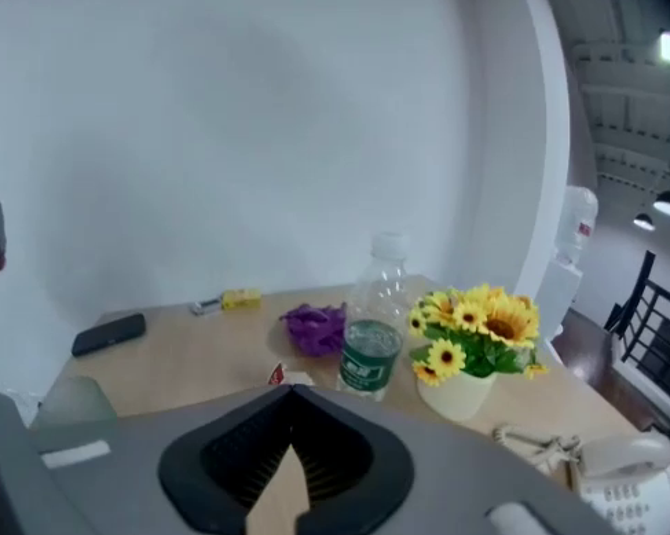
Prompt: Along the viewing direction, how far away is point (471, 257)?
Response: about 0.844 meters

Prompt: How far apart, point to point, are point (205, 234) and point (354, 332)?
Response: about 0.406 meters

Prompt: What's the depth of point (152, 296) in this frame?
Response: about 0.388 meters

Prompt: Please estimate how far point (259, 340) lies from point (471, 257).
Response: about 0.892 meters

